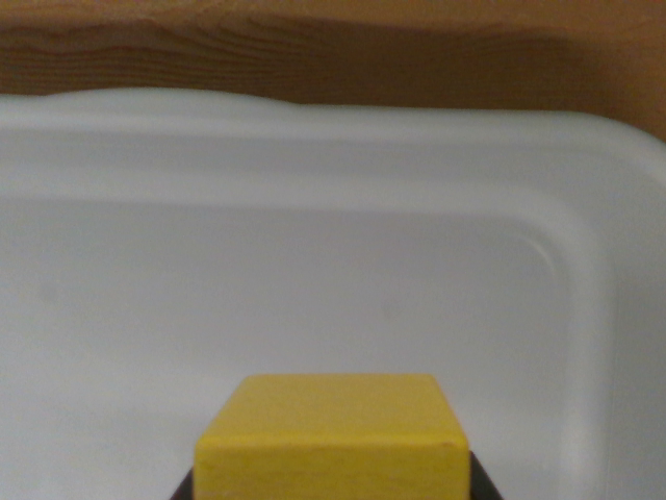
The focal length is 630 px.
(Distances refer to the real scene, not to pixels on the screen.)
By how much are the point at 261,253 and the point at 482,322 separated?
0.16 metres

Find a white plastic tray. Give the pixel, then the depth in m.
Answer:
(312, 146), 0.340 m

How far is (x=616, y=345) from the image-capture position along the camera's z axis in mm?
437

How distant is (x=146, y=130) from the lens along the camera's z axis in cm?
33.3

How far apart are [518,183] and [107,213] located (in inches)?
11.24

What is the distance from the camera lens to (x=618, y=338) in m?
0.44

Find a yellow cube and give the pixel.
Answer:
(331,438)

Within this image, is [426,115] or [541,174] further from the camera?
[541,174]

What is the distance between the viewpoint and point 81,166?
44.7 cm

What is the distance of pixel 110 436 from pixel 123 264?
0.13 meters

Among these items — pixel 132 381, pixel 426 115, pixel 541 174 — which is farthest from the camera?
pixel 132 381

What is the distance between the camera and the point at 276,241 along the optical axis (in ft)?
1.46

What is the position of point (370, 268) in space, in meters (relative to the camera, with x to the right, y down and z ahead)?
(0.023, 0.008, 0.443)

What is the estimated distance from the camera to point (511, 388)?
1.465 feet

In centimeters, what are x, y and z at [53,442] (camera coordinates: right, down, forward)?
(-20.8, 13.6, 47.1)

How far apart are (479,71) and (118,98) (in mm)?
239

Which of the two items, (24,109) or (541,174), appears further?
(541,174)

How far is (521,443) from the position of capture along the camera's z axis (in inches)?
17.72

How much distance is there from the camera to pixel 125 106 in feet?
1.07
